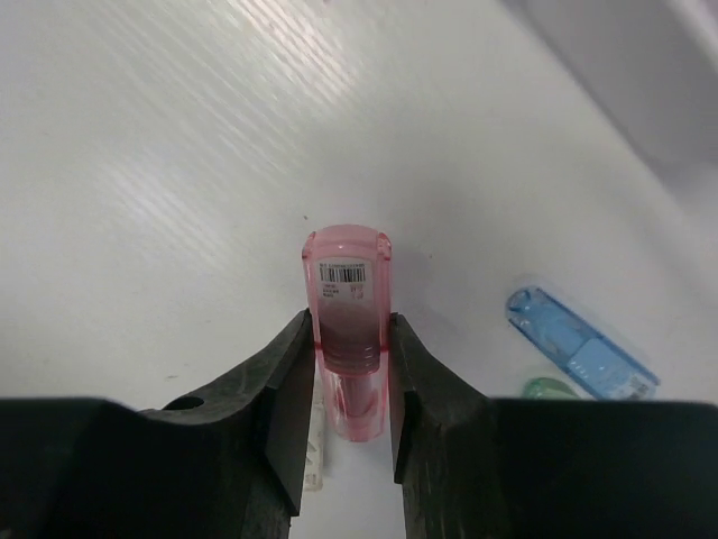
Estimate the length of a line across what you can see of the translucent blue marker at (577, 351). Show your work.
Actual size ≈ 2.2 cm
Endpoints: (563, 370), (594, 330)
Apparent size = √((594 − 563)² + (370 − 330)²) = 51 px
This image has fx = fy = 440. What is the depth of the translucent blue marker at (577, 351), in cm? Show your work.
Distance from the camera = focal length × actual size / apparent size = 440 × 2.2 / 51 = 19.0 cm
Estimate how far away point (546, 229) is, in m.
0.187
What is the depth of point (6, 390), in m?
0.204
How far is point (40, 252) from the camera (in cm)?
18.3
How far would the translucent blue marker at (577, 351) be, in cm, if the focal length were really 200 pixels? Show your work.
Distance from the camera = focal length × actual size / apparent size = 200 × 2.2 / 51 = 8.6 cm
